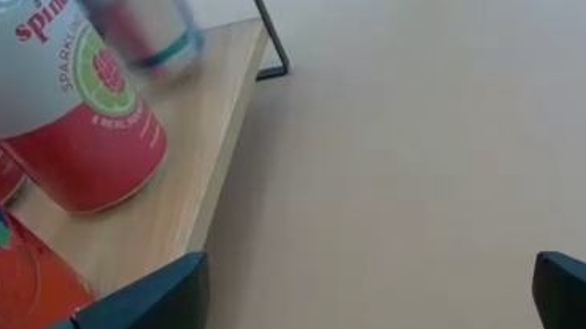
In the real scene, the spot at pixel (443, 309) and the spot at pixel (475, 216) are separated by 5cm, point to point.
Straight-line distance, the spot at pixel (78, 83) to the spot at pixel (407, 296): 17cm.
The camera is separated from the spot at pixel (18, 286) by 18cm.
